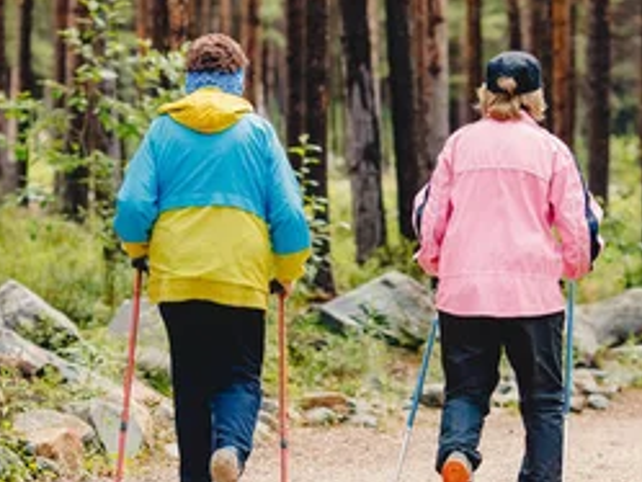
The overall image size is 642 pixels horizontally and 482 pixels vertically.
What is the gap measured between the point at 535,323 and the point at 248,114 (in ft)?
5.88

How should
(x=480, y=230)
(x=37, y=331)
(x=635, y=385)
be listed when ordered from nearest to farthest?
1. (x=480, y=230)
2. (x=37, y=331)
3. (x=635, y=385)

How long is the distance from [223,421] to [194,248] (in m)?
0.89

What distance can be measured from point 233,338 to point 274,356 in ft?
20.3

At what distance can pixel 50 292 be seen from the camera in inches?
640

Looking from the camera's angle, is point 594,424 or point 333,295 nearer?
point 594,424

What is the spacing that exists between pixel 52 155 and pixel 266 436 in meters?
4.21

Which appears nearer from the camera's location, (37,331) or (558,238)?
(558,238)

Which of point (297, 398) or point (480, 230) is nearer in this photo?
point (480, 230)

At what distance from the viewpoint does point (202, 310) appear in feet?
29.2

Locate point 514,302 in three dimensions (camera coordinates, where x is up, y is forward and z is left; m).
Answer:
(-0.30, 8.59, -0.95)

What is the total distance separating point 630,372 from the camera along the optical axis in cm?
1752

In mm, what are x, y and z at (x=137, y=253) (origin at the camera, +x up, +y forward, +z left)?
(-67, 8983, 938)

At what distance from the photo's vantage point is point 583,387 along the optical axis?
55.0 feet

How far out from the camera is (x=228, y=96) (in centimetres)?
897

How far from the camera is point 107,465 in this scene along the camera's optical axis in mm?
11288

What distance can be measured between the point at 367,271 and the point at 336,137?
42376mm

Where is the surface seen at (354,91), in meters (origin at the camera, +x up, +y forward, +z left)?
(1.66, 19.63, -0.37)

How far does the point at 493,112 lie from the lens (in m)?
8.78

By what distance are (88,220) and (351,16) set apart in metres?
3.66

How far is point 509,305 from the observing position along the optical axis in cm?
859

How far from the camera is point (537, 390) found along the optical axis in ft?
28.5

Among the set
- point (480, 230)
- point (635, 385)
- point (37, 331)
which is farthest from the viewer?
point (635, 385)
